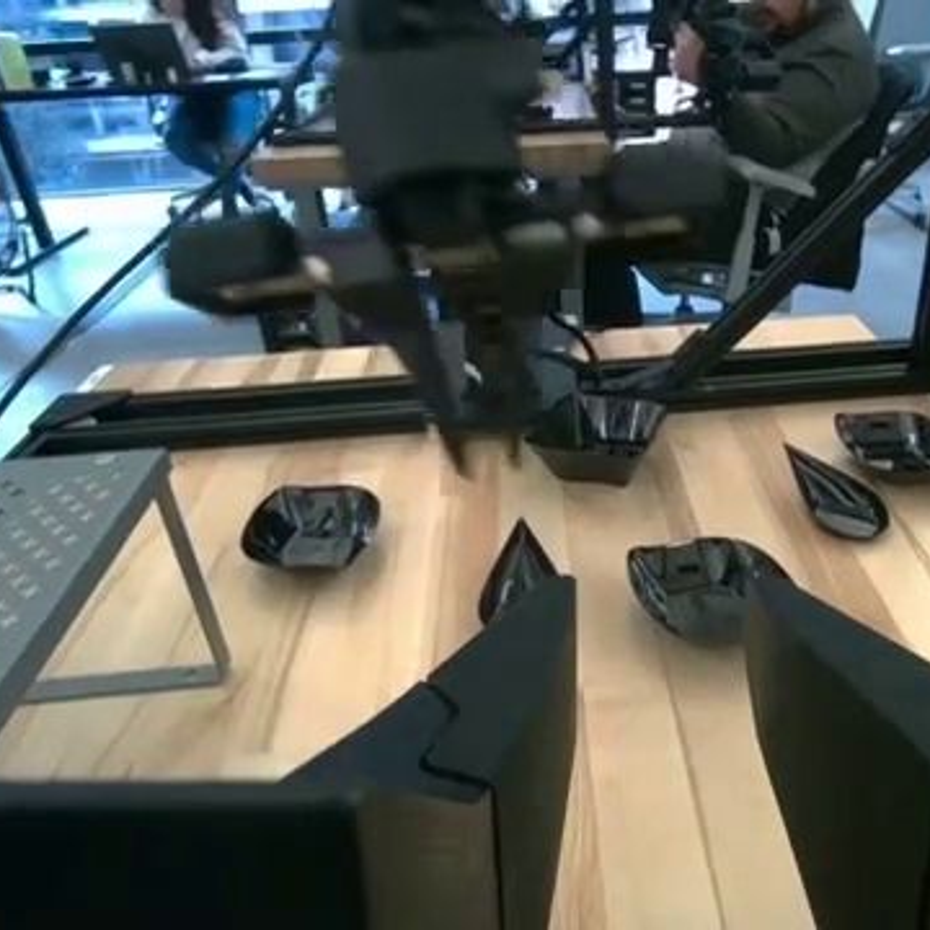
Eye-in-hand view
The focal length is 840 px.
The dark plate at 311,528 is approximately 7.9 cm in width.
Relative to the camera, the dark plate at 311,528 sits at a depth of 53.1 cm.
